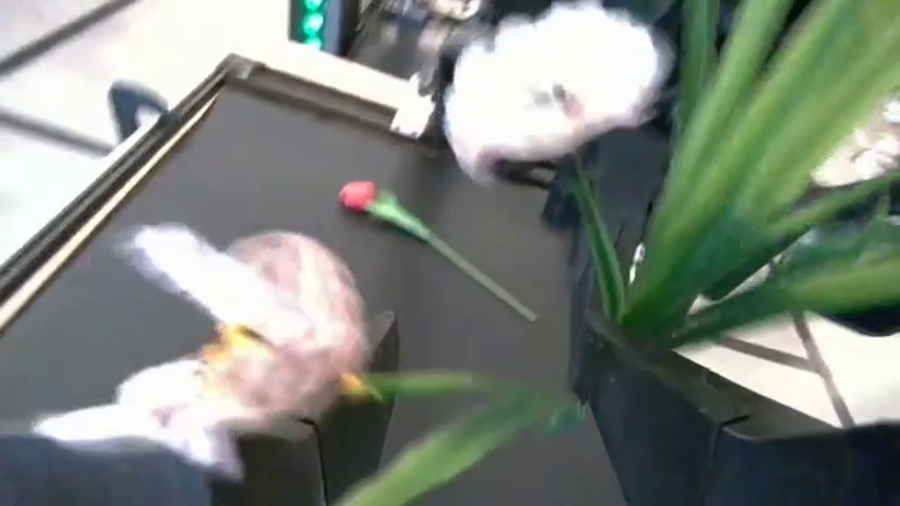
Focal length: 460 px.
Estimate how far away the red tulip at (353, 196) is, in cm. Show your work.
Real size ≈ 5.1 cm
Endpoints: (339, 196), (376, 196)
Size in the image = 376 − 339 = 37 px
Distance from the camera = focal length × real size / size in the image = 460 × 5.1 / 37 = 63.4 cm
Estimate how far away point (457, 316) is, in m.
0.577
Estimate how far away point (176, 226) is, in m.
0.544
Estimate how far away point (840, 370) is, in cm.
201.3
